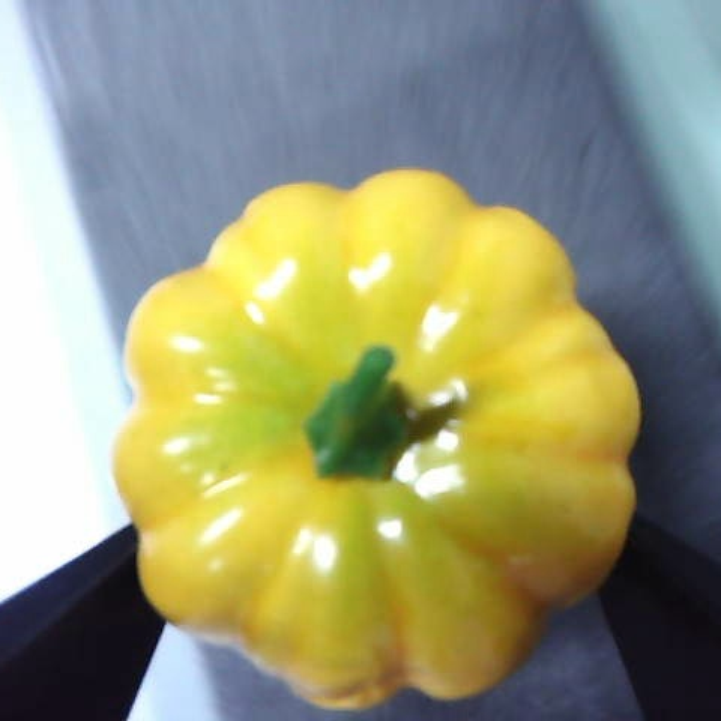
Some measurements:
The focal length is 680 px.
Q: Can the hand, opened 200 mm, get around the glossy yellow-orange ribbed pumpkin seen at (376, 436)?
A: Yes
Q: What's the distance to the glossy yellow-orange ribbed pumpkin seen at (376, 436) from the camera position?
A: 90 mm
